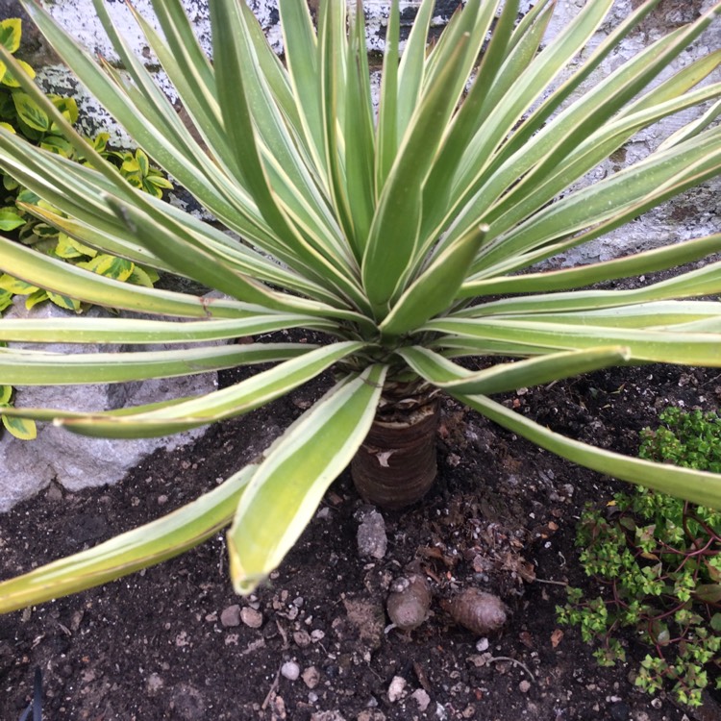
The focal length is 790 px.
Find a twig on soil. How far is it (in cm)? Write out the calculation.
Position in the image: (512, 661)
Edges: (491, 656), (534, 677)
Span in pixels = sqrt((534 - 491)**2 + (677 - 656)**2) = 48 px
Actual span ~ 4.5 cm
Depth = focal length * actual span / span in pixels = 790 * 4.5 / 48 = 74.1 cm
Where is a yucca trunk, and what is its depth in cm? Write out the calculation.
Position in the image: (399, 449)
Edges: (382, 507), (416, 388)
Span in pixels = sqrt((416 - 382)**2 + (507 - 388)**2) = 124 px
Actual span ~ 11.4 cm
Depth = focal length * actual span / span in pixels = 790 * 11.4 / 124 = 72.6 cm
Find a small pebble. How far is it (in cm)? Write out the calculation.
Position in the image: (372, 535)
Edges: (372, 510), (373, 558)
Span in pixels = sqrt((373 - 372)**2 + (558 - 510)**2) = 48 px
Actual span ~ 4.8 cm
Depth = focal length * actual span / span in pixels = 790 * 4.8 / 48 = 79.0 cm
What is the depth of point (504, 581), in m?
0.759
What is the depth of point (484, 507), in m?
0.815
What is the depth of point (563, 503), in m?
0.818
